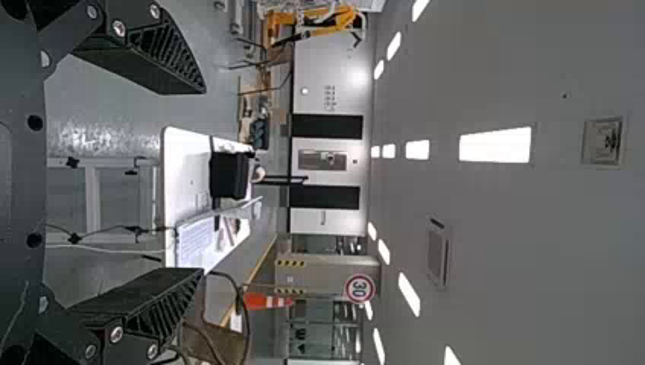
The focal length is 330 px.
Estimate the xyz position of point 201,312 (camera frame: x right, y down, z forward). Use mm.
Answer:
(-770, 835, 2079)

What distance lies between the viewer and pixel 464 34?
3.668 meters

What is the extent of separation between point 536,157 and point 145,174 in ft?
8.885

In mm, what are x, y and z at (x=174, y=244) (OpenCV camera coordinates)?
(-496, 210, 1094)

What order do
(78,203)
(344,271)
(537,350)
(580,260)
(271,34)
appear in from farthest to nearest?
1. (344,271)
2. (271,34)
3. (537,350)
4. (580,260)
5. (78,203)

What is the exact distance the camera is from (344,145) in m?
8.561

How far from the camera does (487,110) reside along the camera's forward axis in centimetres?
309.9

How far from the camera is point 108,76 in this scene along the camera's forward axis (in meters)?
1.821

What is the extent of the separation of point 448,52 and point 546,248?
2879 millimetres

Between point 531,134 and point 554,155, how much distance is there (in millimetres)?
306

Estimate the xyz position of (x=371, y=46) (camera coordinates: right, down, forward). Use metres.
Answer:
(1.239, -3.419, 8.304)

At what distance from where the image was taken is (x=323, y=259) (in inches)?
323.68

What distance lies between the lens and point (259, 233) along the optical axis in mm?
6749

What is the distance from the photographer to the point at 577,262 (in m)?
1.919

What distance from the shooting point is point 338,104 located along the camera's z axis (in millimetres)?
8454

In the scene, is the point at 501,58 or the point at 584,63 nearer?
the point at 584,63

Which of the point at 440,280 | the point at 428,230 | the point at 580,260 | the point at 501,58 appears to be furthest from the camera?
the point at 428,230

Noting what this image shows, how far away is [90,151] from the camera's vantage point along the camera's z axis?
1700 millimetres

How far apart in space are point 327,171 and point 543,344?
6.693 m

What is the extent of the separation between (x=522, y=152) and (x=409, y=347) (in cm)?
407.1

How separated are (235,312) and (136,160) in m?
4.136

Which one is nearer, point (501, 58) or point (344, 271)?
point (501, 58)

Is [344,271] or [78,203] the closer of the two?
[78,203]
